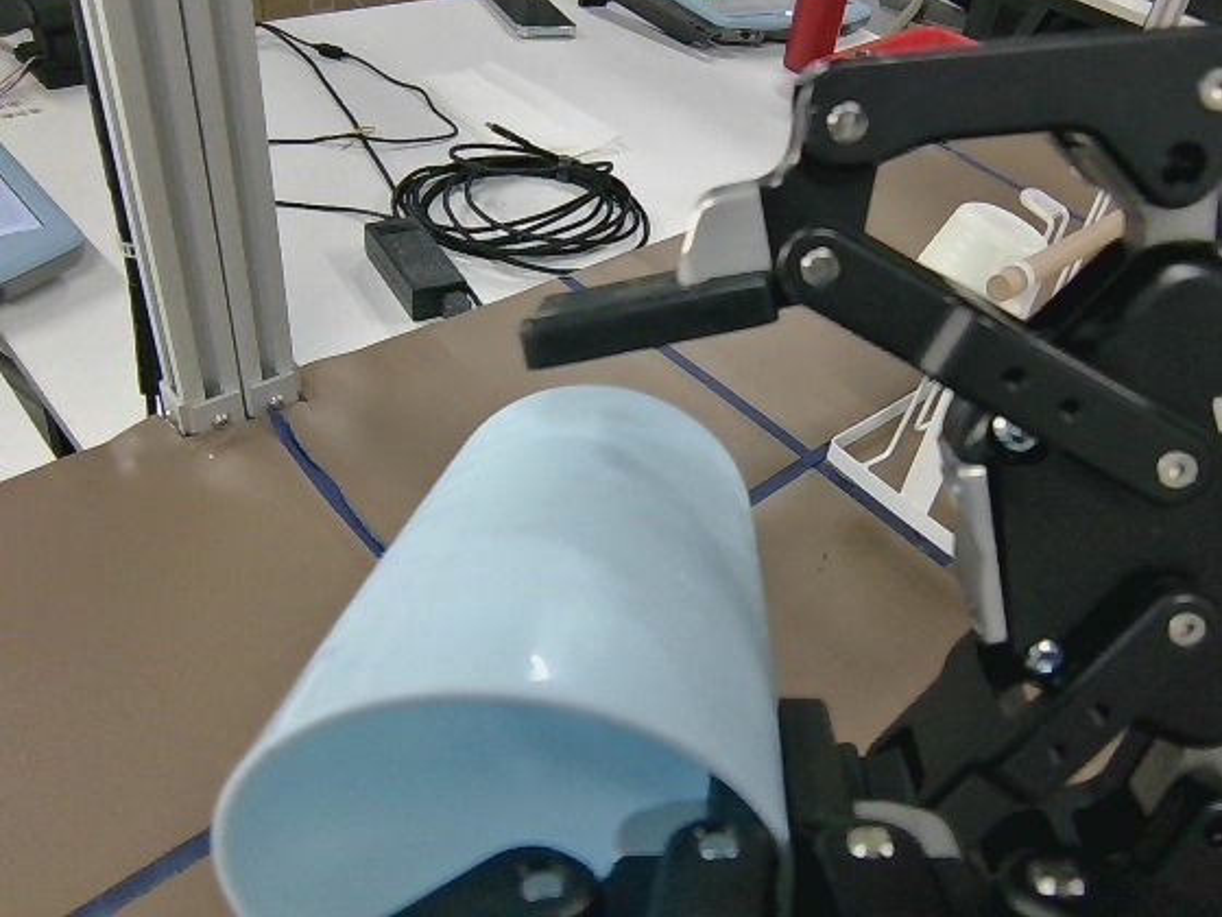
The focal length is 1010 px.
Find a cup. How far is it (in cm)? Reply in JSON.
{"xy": [546, 667], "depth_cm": 11.1}
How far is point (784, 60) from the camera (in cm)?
133.0
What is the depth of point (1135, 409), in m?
0.143
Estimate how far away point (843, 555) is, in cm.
56.3
